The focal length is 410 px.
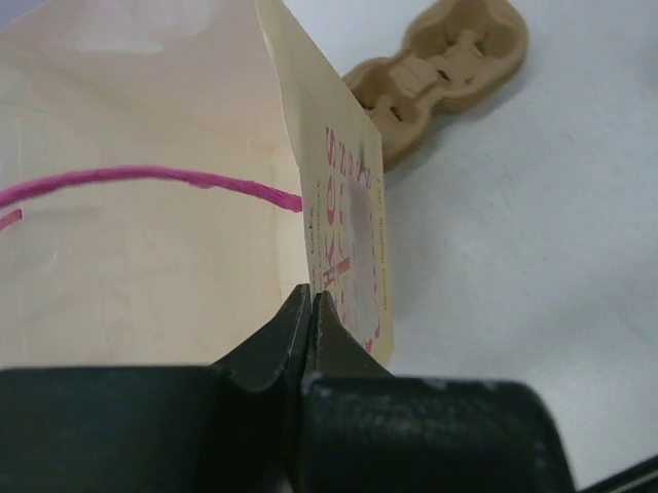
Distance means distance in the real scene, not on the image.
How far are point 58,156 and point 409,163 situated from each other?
35.6 cm

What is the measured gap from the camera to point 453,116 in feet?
1.474

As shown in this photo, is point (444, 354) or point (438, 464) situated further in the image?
point (444, 354)

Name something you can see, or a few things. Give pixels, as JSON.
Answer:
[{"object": "paper bag", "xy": [154, 257]}]

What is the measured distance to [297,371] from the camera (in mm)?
77

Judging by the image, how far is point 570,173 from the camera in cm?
40.5

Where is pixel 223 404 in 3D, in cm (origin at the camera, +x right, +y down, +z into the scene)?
(-1.0, 1.5, 4.0)

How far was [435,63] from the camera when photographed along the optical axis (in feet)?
1.426

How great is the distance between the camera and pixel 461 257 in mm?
434

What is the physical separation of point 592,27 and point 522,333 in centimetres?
32.1

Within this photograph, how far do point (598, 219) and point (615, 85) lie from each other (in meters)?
0.135

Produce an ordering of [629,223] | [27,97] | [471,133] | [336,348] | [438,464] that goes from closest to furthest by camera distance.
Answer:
1. [438,464]
2. [336,348]
3. [27,97]
4. [629,223]
5. [471,133]

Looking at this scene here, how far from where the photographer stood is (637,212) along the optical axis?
38.2cm

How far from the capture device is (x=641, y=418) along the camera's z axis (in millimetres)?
367

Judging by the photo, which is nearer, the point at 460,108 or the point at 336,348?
the point at 336,348

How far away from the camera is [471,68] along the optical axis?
0.425 m

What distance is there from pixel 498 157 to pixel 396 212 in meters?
0.122

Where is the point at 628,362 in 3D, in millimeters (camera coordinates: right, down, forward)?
(282, 104, 373)
